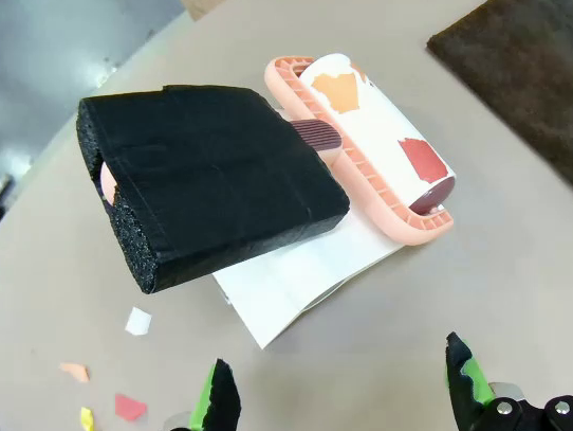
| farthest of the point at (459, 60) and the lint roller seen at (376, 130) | point at (459, 60) |
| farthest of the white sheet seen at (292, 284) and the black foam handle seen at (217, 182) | white sheet |
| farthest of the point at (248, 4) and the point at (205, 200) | point at (248, 4) |
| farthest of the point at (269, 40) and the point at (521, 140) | point at (269, 40) |
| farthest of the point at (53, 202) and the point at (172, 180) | point at (53, 202) |
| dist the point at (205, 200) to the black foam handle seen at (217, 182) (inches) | 0.4 |
